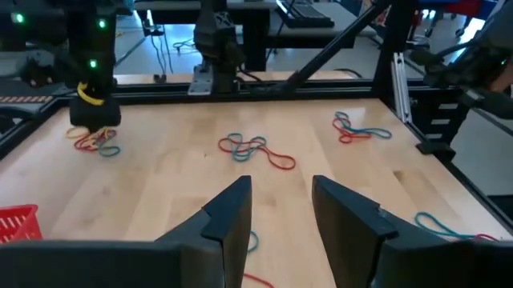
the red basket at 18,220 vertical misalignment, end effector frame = 115 millimeters down
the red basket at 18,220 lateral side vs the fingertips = left
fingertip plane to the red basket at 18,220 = 138 millimeters
